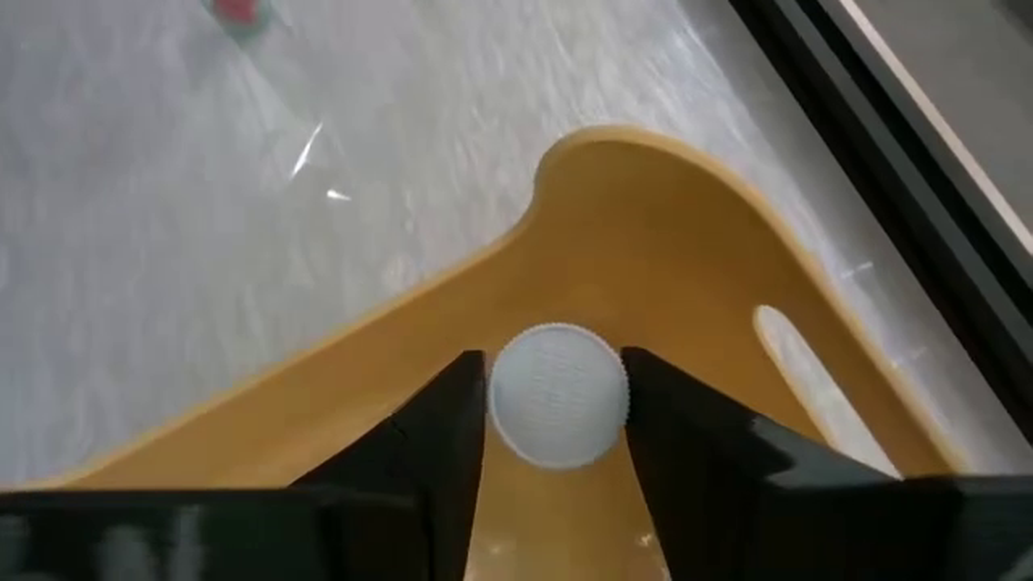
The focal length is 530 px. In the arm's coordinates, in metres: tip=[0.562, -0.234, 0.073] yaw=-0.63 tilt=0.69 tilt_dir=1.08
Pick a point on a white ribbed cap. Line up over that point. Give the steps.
White ribbed cap: at (557, 391)
Where the gripper would land: (563, 379)
Gap right in the image ≈ 0.000 m
Gap up in the image ≈ -0.005 m
Image right, in the arm's axes = (cos(yaw), sin(yaw)) = (cos(-0.63), sin(-0.63)) = (0.808, -0.589)
Image up, in the arm's axes = (-sin(yaw), cos(yaw)) = (0.589, 0.808)
Move = gap right × image right + gap up × image up = 0.000 × (0.808, -0.589) + (-0.005) × (0.589, 0.808) = (-0.003, -0.004) m
Goal = tip + move = (0.562, -0.234) + (-0.003, -0.004) = (0.559, -0.238) m
Length of the move = √((-0.003)² + (-0.004)²) = 0.005 m
Lined up to begin with (within 0.02 m)? 0.005 < 0.02, so yes
